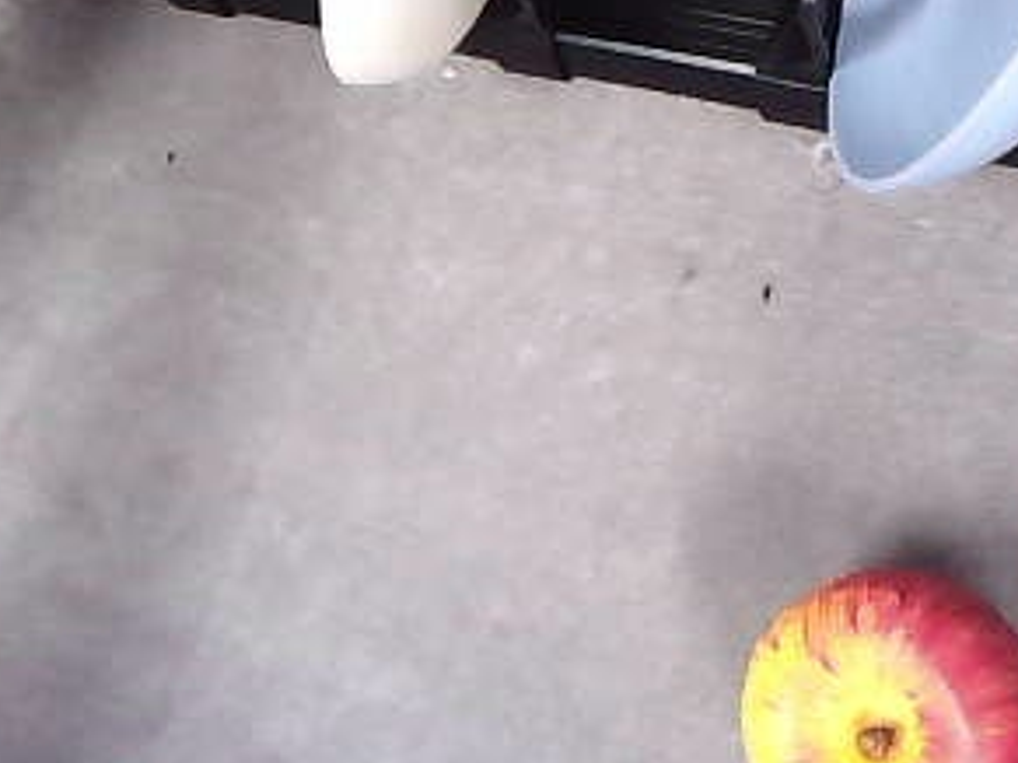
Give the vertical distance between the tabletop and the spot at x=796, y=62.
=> 2 cm
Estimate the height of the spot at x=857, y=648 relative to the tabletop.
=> 6 cm
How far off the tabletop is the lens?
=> 44 cm
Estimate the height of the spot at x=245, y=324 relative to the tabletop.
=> 0 cm
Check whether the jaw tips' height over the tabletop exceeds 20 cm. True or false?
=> true
